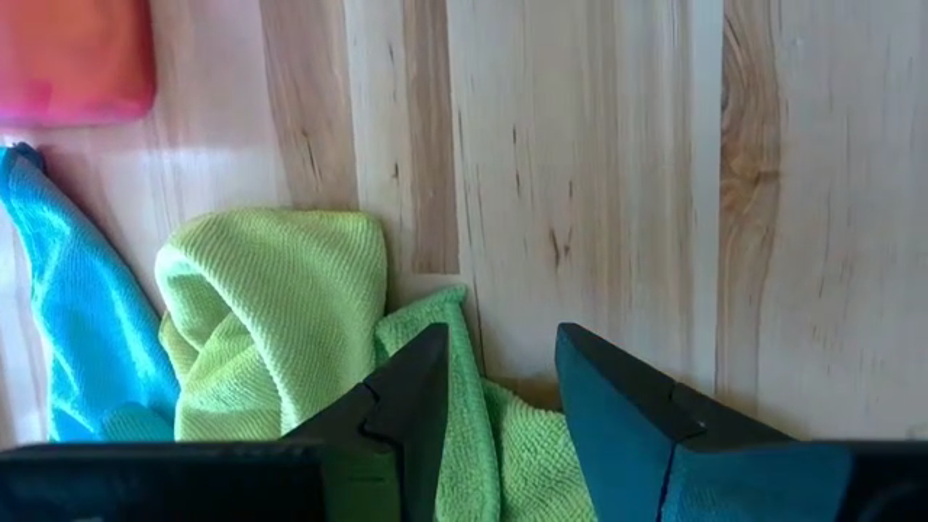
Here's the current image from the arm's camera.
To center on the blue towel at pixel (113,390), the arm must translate left.
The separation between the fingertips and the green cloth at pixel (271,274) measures 4.0 in.
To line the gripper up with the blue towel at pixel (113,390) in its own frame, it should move 8.3 in to the left and 4.0 in down.
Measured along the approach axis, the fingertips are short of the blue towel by 5.0 in.
